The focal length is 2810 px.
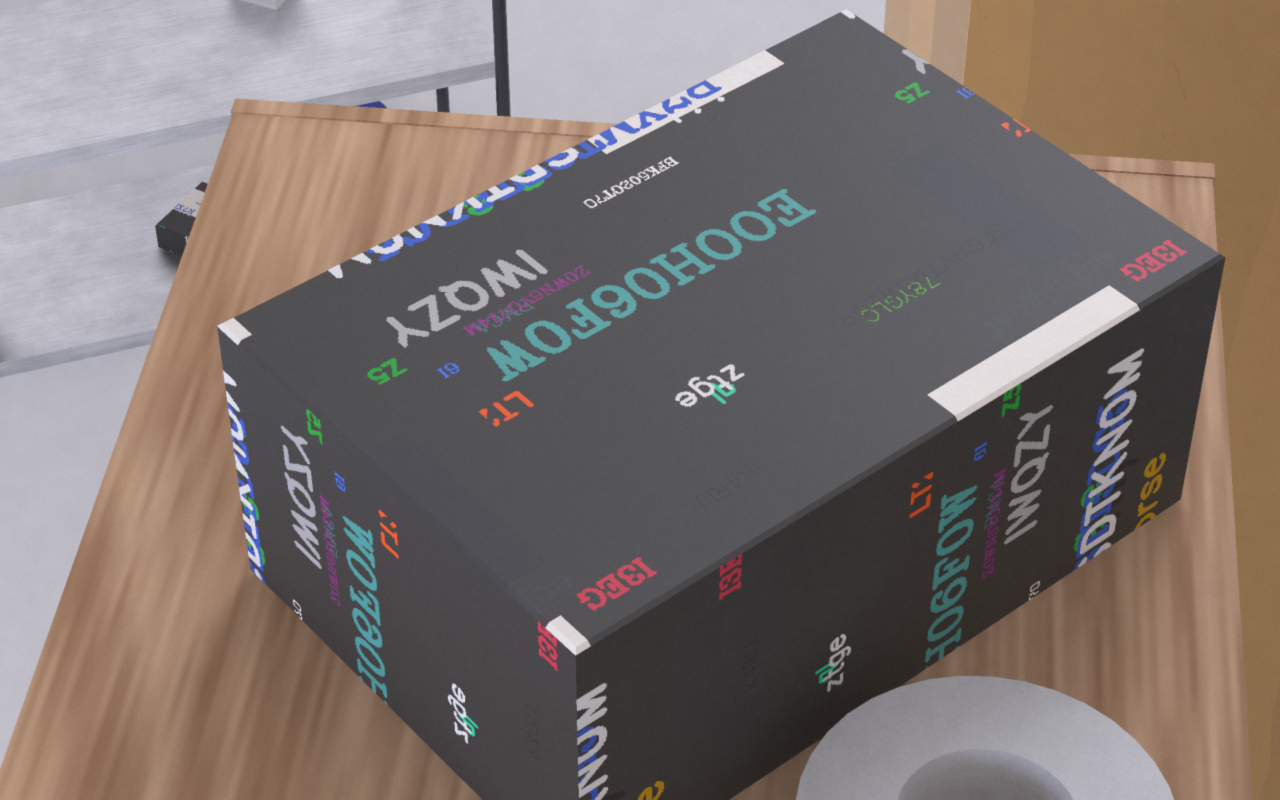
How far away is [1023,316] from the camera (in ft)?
1.67

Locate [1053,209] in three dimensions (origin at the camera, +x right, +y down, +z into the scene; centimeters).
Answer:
(7.8, -3.6, 53.3)

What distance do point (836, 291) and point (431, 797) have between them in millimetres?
118

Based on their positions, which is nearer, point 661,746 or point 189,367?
point 661,746

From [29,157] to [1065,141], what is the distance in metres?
1.14

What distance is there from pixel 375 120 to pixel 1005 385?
0.708ft

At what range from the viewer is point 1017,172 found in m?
0.54

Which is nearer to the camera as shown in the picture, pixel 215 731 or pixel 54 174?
pixel 215 731

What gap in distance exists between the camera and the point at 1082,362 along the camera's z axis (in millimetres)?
509

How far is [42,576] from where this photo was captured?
216.5 centimetres

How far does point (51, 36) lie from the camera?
91.09 inches

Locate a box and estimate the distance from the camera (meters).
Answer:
(717,421), 0.490 meters

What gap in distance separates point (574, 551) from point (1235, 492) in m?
1.01

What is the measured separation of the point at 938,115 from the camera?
55.4cm

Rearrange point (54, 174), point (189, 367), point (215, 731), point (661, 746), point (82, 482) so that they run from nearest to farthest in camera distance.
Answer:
point (661, 746) < point (215, 731) < point (189, 367) < point (82, 482) < point (54, 174)

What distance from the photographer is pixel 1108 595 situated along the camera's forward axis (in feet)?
1.80

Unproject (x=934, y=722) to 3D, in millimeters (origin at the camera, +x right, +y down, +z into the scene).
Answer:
(52, 57, 500)

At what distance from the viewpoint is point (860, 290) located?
0.52 m
